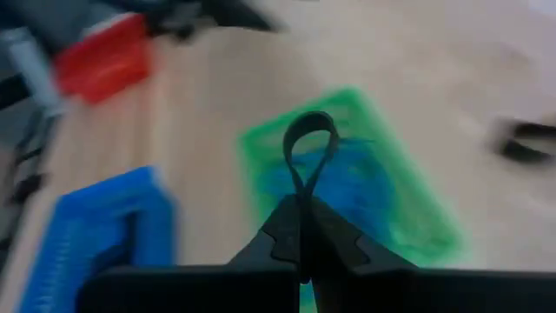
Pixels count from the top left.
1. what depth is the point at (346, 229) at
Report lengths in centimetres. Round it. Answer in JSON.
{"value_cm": 7}
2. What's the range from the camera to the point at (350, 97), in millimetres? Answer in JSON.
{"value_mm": 235}
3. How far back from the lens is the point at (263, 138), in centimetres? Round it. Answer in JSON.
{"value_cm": 26}
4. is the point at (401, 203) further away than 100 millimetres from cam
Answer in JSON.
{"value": true}
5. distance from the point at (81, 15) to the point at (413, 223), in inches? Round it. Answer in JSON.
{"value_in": 28}
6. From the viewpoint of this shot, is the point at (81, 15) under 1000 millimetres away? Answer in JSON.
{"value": true}
